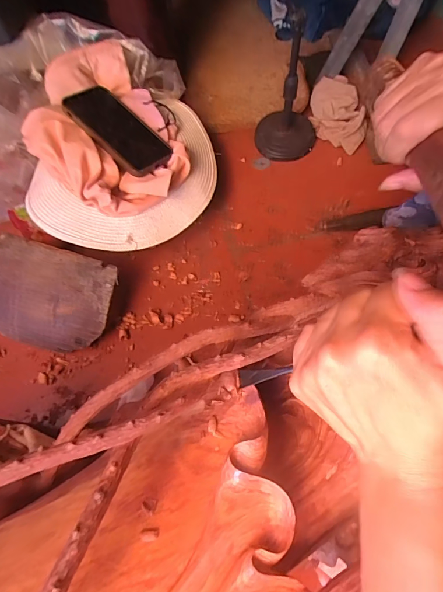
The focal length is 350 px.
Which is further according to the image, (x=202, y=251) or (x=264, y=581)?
(x=202, y=251)

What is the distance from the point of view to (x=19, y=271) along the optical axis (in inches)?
19.36

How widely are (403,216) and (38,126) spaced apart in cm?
46.9

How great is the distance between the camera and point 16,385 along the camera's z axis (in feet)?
1.60

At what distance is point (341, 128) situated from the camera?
627 mm

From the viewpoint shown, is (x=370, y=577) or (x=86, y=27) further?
(x=86, y=27)

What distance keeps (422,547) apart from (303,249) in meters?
0.46

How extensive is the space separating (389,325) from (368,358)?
19mm

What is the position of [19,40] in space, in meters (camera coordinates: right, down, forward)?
(-0.323, -0.408, 0.564)

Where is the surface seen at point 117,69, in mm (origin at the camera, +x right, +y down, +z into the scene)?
(-165, -358, 558)

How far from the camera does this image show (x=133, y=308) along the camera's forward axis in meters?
0.53

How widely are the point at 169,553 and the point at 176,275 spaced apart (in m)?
0.40

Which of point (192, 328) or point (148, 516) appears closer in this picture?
point (148, 516)

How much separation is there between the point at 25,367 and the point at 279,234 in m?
0.43

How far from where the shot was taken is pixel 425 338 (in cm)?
16.1

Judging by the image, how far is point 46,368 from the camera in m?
0.50

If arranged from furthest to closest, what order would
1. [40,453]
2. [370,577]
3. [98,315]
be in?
1. [98,315]
2. [40,453]
3. [370,577]

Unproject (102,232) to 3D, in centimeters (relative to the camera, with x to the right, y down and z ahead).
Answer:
(-16.7, -8.9, 49.5)

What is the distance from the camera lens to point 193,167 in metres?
0.55

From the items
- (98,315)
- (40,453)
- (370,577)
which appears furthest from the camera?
(98,315)

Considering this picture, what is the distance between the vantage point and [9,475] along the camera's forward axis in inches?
7.44

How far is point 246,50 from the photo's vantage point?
739 mm

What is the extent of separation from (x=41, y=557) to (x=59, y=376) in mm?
319
